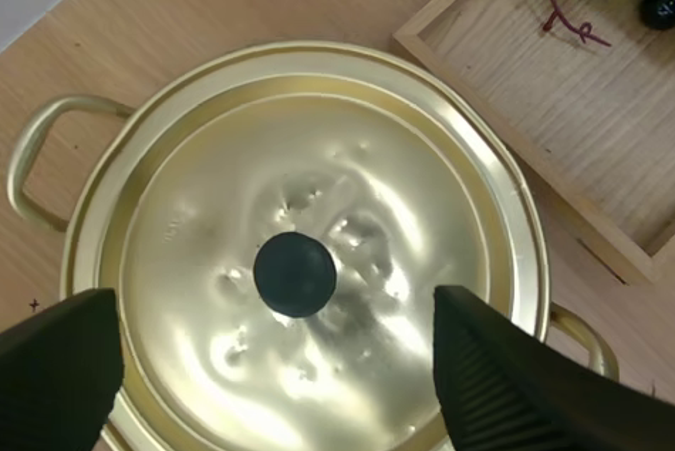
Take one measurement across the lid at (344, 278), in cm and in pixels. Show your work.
Actual size ≈ 17.0 cm
Endpoints: (64, 278), (546, 278)
Size in the image = 546 - 64 = 482 px
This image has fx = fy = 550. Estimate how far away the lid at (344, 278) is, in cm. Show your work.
Depth = focal length · actual size / size in the image = 550 · 17.0 / 482 = 19.4 cm
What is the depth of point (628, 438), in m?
0.055
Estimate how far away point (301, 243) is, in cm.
17.0
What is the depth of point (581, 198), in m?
0.245
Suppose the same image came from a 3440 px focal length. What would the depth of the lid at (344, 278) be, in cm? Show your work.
Depth = focal length · actual size / size in the image = 3440 · 17.0 / 482 = 121.3 cm
